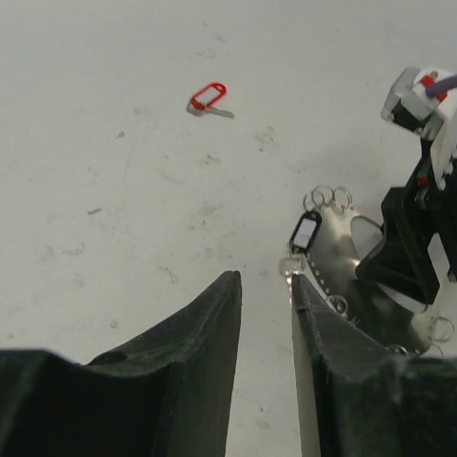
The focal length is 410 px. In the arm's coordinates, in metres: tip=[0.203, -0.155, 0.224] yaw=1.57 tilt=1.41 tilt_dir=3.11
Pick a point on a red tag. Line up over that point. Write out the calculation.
Red tag: at (209, 94)
Going straight down, the gripper lands at: (226, 383)
Offset right in the image ≈ -0.043 m
Offset up in the image ≈ 0.312 m
Image right, in the arm's axes = (cos(yaw), sin(yaw)) = (cos(1.57), sin(1.57)) = (0.001, 1.000)
Image up, in the arm's axes = (-sin(yaw), cos(yaw)) = (-1.000, 0.001)
Move = offset right * image right + offset up * image up = -0.043 * (0.001, 1.000) + 0.312 * (-1.000, 0.001) = (-0.312, -0.043) m
New position = tip + move = (0.203, -0.155) + (-0.312, -0.043) = (-0.109, -0.198) m
Distance to move = sqrt((-0.312)^2 + (-0.043)^2) = 0.315 m
Lined up before moving (within 0.02 m)? 0.315 >= 0.02, so no
